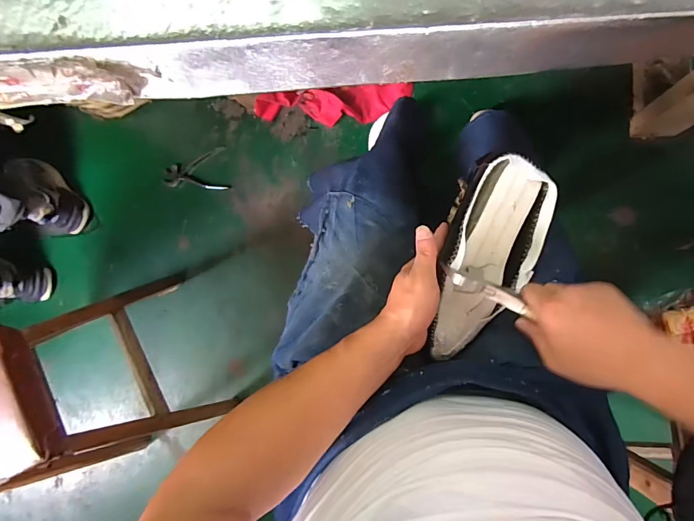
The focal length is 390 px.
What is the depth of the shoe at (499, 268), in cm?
46.9
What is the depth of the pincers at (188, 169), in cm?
107.1
